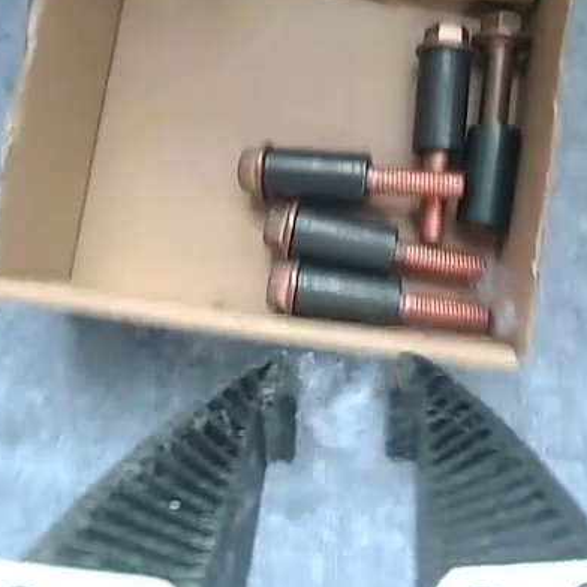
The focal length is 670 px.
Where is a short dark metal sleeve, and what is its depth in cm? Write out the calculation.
Position in the image: (328, 237)
Edges: (294, 231), (394, 248)
Apparent span = √((394 - 294)² + (248 - 231)²) = 101 px
Real span ≈ 3.3 cm
Depth = focal length · real span / apparent span = 670 · 3.3 / 101 = 21.9 cm
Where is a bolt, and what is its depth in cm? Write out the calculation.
Position in the image: (301, 289)
Edges: (269, 285), (489, 310)
Apparent span = √((489 - 269)² + (310 - 285)²) = 221 px
Real span ≈ 7.4 cm
Depth = focal length · real span / apparent span = 670 · 7.4 / 221 = 22.4 cm
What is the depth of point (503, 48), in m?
0.229
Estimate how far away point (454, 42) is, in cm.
22.7
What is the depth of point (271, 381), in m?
0.114
